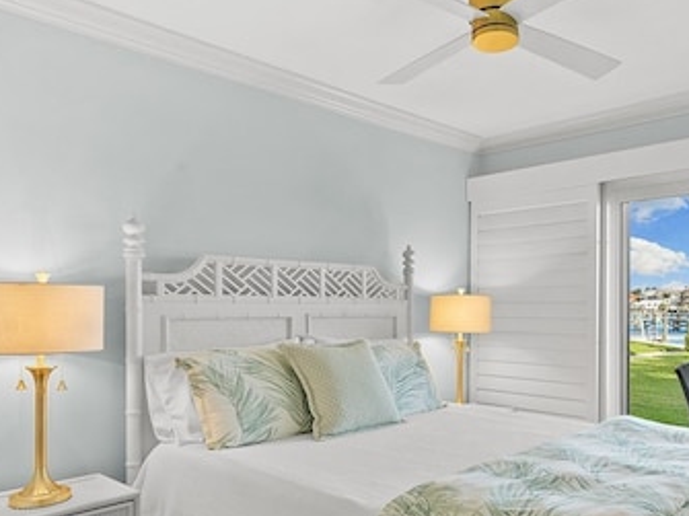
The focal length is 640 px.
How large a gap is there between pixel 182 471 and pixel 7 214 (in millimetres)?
1228

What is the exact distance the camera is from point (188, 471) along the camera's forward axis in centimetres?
254

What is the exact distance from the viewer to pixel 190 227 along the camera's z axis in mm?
3309

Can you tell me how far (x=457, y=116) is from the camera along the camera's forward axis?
4.16m

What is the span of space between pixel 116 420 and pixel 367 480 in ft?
4.68

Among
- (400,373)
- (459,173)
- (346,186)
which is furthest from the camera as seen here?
(459,173)

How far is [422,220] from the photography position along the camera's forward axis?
172 inches

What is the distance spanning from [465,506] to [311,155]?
8.43ft

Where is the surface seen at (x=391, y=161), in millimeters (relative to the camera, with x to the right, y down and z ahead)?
(325, -615, 4198)

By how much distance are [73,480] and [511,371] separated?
9.09 ft

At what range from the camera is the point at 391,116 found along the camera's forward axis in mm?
4123

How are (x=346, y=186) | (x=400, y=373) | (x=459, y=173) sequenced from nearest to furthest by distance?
1. (x=400, y=373)
2. (x=346, y=186)
3. (x=459, y=173)

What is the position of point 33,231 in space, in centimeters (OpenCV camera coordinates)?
(-123, -9, 285)

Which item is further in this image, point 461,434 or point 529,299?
point 529,299

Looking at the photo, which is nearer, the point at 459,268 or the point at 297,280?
the point at 297,280

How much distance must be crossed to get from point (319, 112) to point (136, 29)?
1.08m

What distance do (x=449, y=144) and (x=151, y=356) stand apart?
257cm

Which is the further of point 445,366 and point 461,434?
point 445,366

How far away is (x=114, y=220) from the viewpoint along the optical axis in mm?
3068

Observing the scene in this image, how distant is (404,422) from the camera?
302 centimetres

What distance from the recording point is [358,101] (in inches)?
154

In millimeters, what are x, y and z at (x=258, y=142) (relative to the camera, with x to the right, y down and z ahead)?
(-431, -597, 3566)

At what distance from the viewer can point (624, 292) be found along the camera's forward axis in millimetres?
3918
